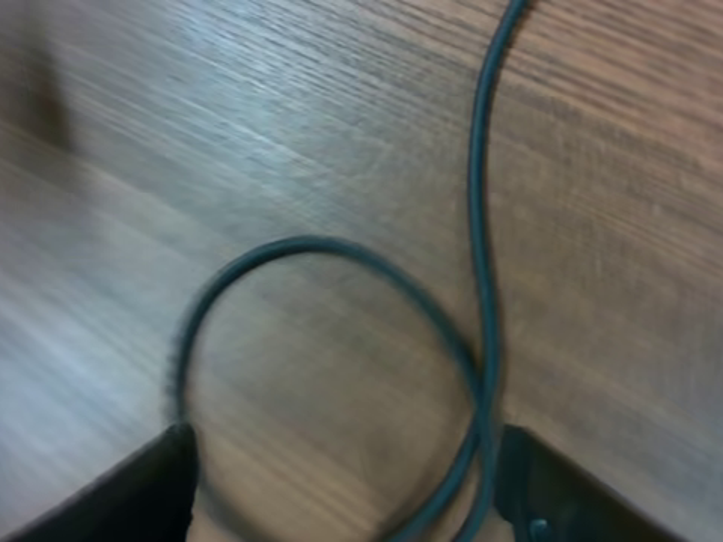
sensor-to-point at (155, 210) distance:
15.8 cm
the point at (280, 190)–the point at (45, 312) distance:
9.5 cm
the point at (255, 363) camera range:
15.1 cm
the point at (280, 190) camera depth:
15.0 cm
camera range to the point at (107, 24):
16.3 cm
